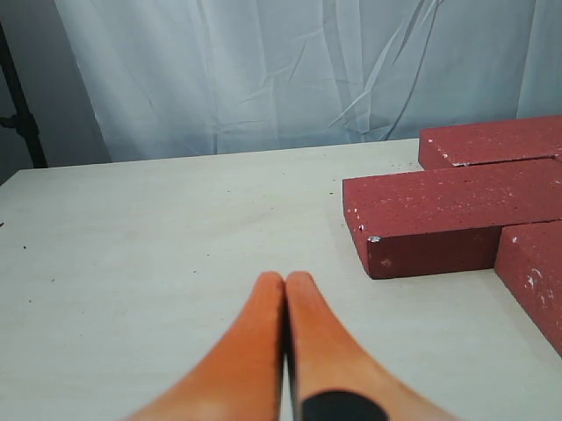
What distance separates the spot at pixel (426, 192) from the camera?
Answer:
Roughly 44.0 cm from the viewpoint.
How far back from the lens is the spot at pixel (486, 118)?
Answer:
It's about 71.1 cm away.
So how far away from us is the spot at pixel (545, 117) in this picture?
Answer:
Approximately 58.3 cm.
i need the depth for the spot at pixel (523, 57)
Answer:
It's about 66.3 cm away.
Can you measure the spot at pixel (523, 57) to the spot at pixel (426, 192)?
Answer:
I'd say 37.5 cm.
